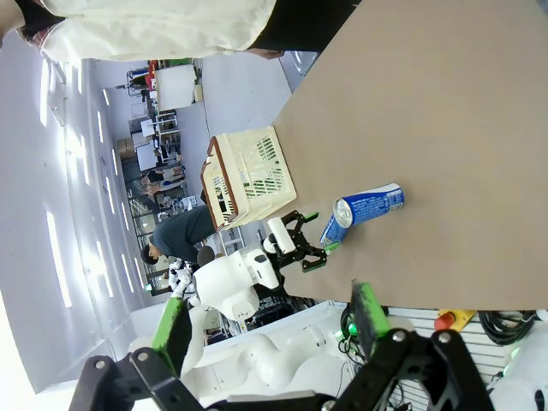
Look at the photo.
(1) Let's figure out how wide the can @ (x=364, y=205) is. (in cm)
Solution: ~4.9 cm.
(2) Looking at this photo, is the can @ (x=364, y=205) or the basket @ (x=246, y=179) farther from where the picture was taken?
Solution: The basket.
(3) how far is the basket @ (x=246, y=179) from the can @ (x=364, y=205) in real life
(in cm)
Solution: ~45.8 cm.
